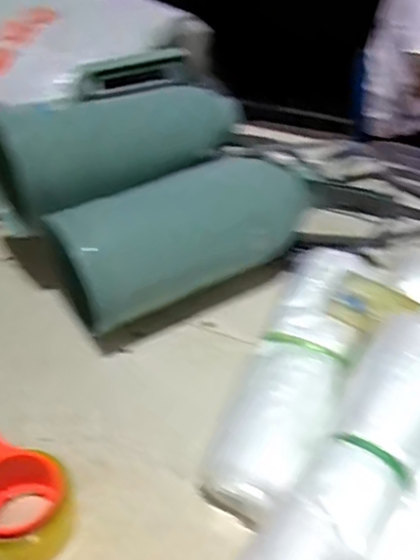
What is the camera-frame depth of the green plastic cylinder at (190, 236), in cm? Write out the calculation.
Edge pixels: (74, 286), (305, 183)
True size parallel to the image plane ≈ 32.4 cm
Size in pixels = √((305 − 74)² + (286 − 183)²) = 253 px
Focal length ≈ 610 px
Depth = focal length × true size / size in pixels = 610 × 32.4 / 253 = 78.1 cm
